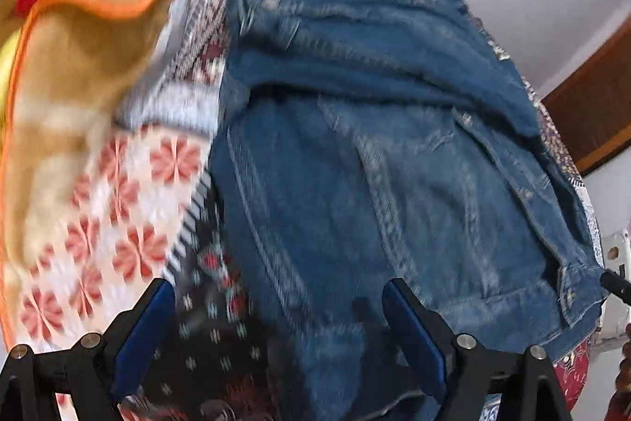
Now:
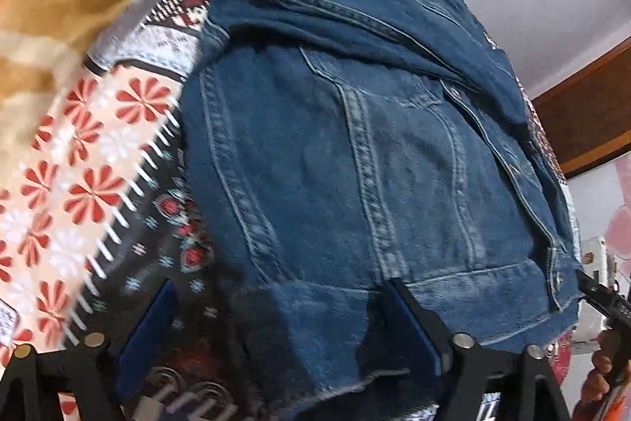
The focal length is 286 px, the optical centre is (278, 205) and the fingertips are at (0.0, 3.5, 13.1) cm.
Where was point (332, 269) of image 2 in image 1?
[358, 310]
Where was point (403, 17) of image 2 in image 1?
[410, 51]
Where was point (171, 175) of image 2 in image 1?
[210, 230]
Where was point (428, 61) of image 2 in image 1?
[437, 93]
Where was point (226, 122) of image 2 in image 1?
[256, 181]
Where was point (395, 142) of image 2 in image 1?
[411, 188]
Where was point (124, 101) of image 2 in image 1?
[158, 161]
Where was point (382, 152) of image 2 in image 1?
[399, 199]
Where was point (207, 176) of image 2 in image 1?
[242, 234]
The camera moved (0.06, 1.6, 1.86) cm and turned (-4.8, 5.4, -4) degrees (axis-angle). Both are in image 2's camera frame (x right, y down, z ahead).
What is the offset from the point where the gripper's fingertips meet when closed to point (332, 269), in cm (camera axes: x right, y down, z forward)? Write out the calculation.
Match in image 1: (358, 310)
Lens distortion: too large to triangulate
Estimated depth ~ 11.8 cm
Right of the camera = (x - centre x) * depth / focal length = (332 - 278) * 11.8 / 286 = 2.2 cm
Down from the camera = (y - centre y) * depth / focal length = (269 - 205) * 11.8 / 286 = 2.6 cm
Offset = (right, down, depth) - fingertips = (2.2, 2.6, 11.8) - (0.0, 3.5, 13.1) = (2.2, -0.9, -1.3) cm
Is that point where the fingertips would close? maybe
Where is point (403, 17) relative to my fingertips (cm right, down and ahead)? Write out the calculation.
Match in image 1: (410, 51)
Lens distortion: too large to triangulate
Estimated depth ~ 21.1 cm
Right of the camera ~ 12.0 cm
Down from the camera ~ -18.1 cm
Offset = (right, down, depth) - fingertips = (12.0, -18.1, 21.1) - (0.0, 3.5, 13.1) = (12.0, -21.6, 8.0) cm
Is that point where the fingertips would close? no
